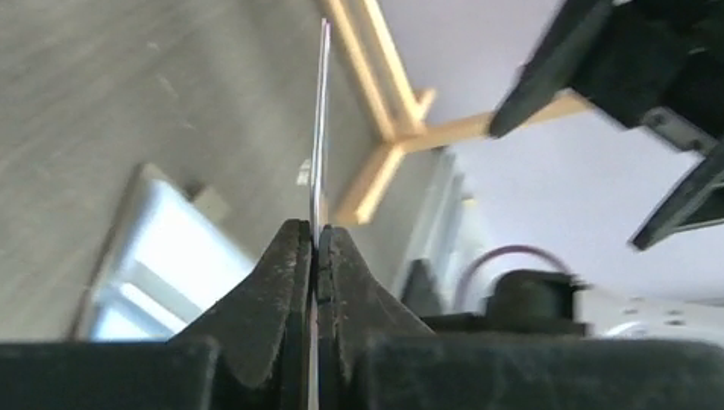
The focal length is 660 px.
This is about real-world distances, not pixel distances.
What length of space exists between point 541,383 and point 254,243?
1.296 ft

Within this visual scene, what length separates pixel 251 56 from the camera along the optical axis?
45.7 cm

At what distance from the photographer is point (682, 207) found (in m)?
0.249

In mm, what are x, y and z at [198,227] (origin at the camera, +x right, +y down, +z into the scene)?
(-87, 11, 346)

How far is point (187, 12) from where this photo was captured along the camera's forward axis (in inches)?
15.79

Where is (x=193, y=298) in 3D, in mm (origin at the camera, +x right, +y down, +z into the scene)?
(-88, 48, 340)

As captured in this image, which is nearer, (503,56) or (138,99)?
(138,99)

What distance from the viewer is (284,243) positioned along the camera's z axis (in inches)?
4.96

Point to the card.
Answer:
(322, 114)

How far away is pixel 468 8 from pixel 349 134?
234 millimetres

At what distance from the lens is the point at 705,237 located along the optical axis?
0.797m

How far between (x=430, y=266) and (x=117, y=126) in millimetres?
397

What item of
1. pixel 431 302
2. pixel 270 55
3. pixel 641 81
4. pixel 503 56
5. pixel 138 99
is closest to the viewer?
pixel 641 81

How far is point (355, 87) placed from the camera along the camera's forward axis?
60.0 cm

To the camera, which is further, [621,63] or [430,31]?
[430,31]

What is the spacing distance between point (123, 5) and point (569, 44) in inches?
9.26

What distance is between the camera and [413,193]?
686 millimetres

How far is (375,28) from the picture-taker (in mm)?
564
